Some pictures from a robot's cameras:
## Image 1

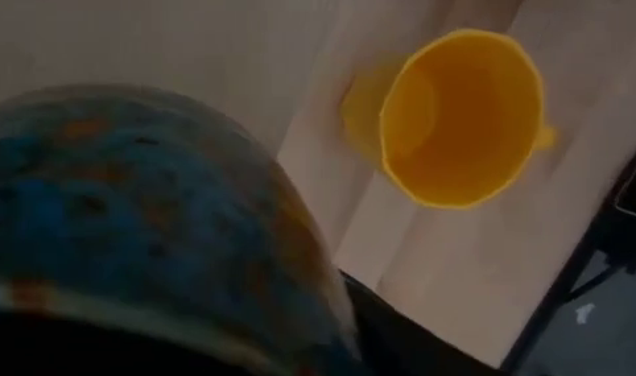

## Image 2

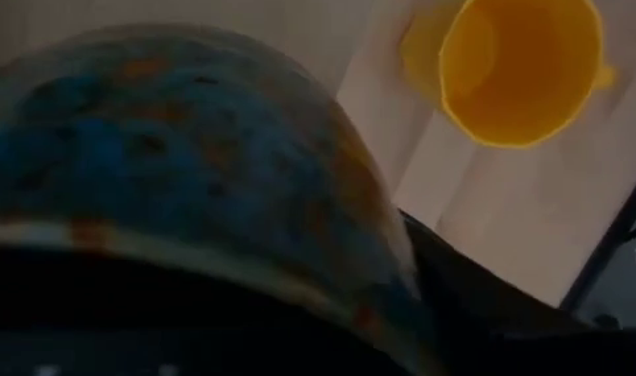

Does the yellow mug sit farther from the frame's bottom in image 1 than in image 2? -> no
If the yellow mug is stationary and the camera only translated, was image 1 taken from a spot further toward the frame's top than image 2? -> yes
